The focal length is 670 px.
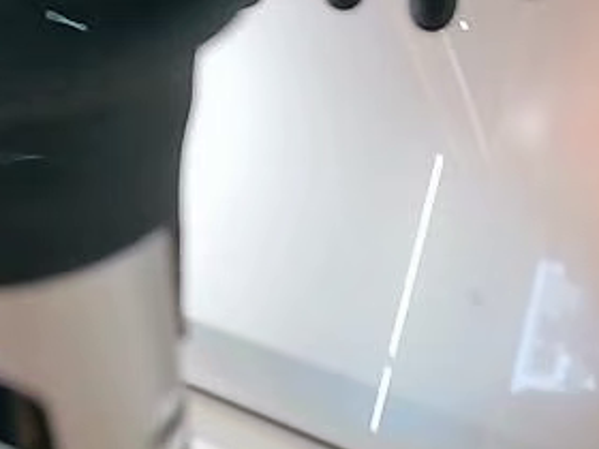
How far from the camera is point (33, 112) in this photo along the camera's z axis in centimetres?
6.4

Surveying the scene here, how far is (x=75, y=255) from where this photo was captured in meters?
0.076

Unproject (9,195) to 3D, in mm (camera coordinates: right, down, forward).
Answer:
(-29, -3, 70)

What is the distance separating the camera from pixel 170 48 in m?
0.065

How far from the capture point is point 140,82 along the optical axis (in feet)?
0.216

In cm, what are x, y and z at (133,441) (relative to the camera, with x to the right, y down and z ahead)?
(-2.1, 2.8, 9.3)

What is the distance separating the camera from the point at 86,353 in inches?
3.26

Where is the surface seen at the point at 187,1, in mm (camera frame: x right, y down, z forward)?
(-11, -22, 64)

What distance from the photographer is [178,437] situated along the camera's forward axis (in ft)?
0.333

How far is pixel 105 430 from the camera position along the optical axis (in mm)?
90

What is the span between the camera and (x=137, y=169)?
7.3 centimetres

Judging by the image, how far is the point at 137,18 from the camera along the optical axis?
2.47 inches

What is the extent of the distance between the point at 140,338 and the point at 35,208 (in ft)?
0.077
